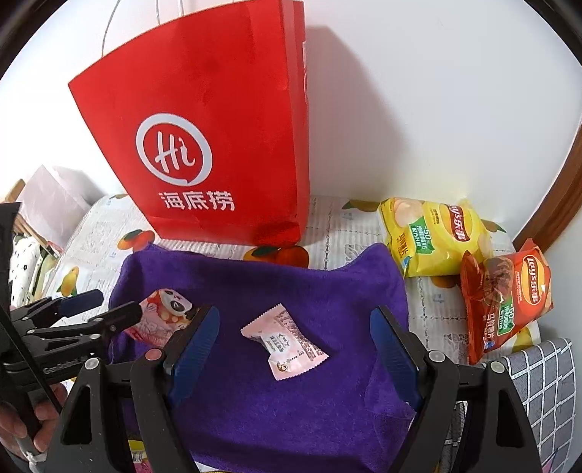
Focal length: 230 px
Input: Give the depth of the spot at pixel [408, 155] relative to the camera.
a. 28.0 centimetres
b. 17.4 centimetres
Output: a.
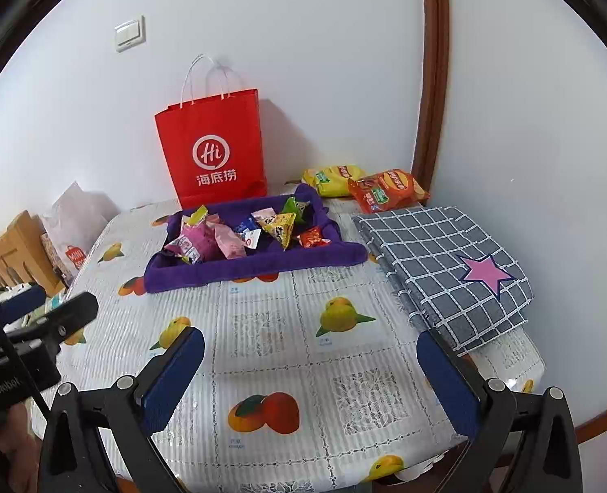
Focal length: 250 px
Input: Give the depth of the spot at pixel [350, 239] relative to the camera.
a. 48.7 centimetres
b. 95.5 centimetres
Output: a.
